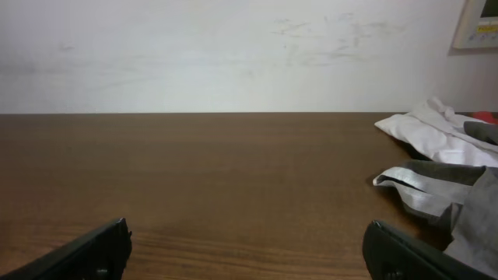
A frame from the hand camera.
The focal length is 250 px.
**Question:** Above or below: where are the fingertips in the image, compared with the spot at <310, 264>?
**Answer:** above

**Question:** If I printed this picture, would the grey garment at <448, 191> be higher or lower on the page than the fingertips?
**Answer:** higher

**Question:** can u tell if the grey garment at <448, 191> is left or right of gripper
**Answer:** right

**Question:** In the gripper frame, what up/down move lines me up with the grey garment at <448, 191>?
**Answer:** down by 0.100 m

